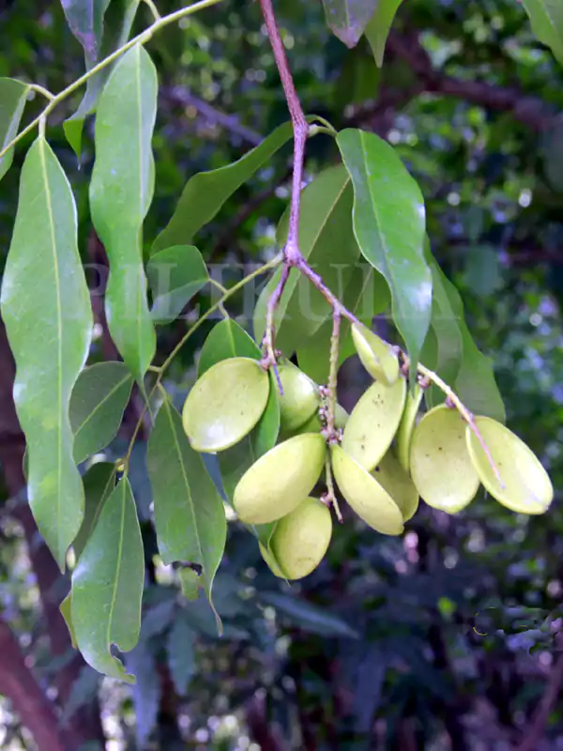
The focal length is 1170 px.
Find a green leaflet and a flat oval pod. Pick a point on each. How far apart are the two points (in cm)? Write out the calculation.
Green leaflet: at (127, 200), depth ≈ 39.8 cm
Flat oval pod: at (443, 461), depth ≈ 40.6 cm
Difference in the image plane ≈ 14.1 cm
Depth difference = 40.6 - 39.8 = 0.8 cm
Distance = √(difference in the image plane² + depth difference²) = √(14.1² + 0.8²) = 14.1 cm
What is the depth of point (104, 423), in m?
0.479
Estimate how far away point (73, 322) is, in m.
0.403
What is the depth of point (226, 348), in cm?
45.0
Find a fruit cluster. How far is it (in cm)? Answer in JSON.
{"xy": [355, 453], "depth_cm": 40.2}
